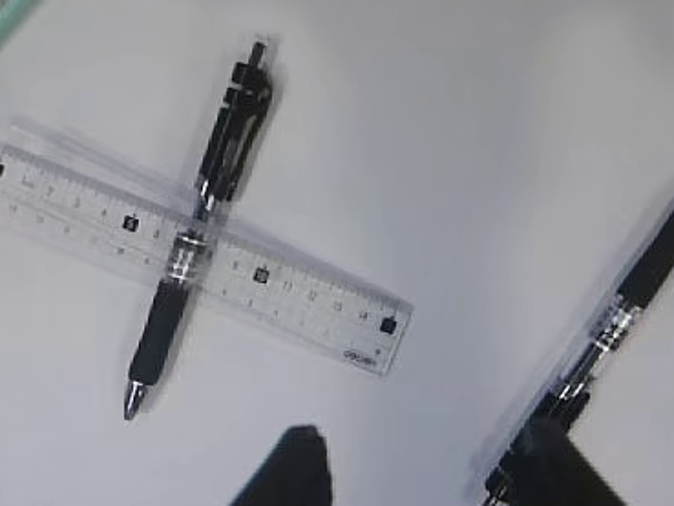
Prompt: Estimate the camera's range to pixel (x=194, y=406). [cm]
Response: 34.8

Prompt: Is there a ruler in this image? True or false?
Response: true

